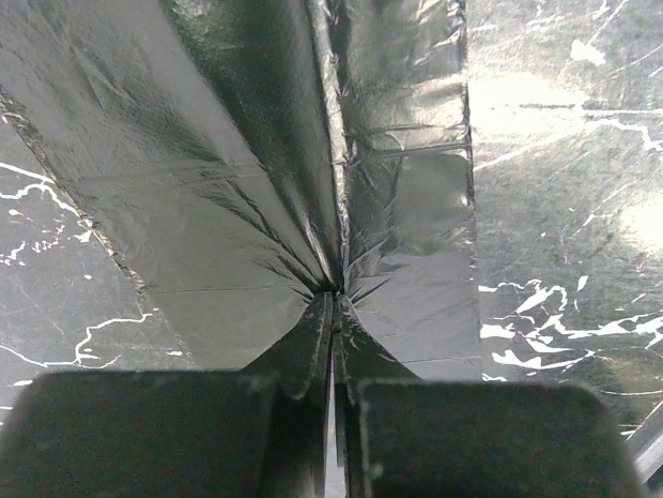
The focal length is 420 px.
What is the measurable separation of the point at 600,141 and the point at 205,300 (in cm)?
13.4

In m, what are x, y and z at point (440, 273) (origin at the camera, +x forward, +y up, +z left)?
(0.141, -0.008, -0.037)

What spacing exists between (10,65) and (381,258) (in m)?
0.113

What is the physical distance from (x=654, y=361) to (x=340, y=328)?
5.75 inches

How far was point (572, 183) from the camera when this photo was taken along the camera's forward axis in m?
0.118

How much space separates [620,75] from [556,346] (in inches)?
4.12

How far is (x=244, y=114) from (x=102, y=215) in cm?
5.9

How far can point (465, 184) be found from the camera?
120 mm

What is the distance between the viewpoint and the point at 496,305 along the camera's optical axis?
0.150 m

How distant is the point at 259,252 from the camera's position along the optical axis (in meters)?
0.137

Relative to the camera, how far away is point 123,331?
165 mm

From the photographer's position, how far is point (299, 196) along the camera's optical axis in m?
0.123

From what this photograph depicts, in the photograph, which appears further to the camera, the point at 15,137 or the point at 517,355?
the point at 517,355

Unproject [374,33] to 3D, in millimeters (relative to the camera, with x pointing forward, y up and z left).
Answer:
(97, 50, -10)

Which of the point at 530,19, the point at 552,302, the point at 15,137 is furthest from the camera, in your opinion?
the point at 552,302

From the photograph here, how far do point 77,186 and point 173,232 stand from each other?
1.19 inches

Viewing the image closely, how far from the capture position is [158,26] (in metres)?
0.098

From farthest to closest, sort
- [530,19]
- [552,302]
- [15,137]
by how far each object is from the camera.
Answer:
[552,302]
[15,137]
[530,19]

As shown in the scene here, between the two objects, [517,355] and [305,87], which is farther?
[517,355]

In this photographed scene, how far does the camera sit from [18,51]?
102mm

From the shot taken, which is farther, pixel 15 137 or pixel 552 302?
pixel 552 302

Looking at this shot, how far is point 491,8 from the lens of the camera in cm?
9.2

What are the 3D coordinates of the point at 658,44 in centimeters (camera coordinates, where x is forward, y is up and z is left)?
(9.5, 4.7, -7.6)
